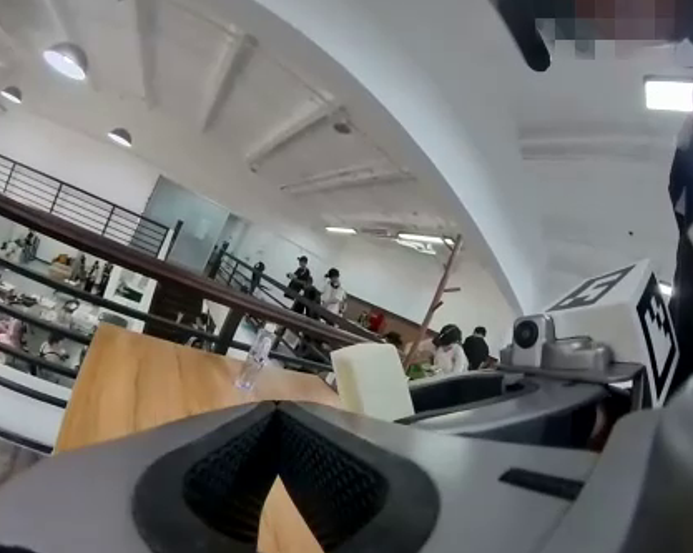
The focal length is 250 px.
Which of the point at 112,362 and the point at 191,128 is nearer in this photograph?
the point at 112,362

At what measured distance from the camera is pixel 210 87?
332.1 centimetres

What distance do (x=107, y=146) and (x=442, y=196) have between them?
6.85m

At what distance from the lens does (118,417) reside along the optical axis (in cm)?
30.5

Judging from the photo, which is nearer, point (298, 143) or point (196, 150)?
point (298, 143)

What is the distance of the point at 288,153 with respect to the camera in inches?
188.41

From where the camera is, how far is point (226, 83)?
3263 mm

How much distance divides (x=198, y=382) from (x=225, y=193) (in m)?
6.06

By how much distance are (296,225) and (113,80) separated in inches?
222.68

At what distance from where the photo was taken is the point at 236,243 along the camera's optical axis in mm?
6263

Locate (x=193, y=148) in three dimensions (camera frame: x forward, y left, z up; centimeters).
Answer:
(482.8, 346.3, 312.9)

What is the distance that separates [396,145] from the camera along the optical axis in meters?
1.40

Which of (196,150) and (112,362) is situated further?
(196,150)

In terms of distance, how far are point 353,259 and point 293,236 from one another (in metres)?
1.79

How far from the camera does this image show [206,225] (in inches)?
225.67

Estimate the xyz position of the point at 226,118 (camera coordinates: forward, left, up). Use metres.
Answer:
(4.267, 2.292, 3.322)

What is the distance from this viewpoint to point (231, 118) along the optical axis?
4225mm
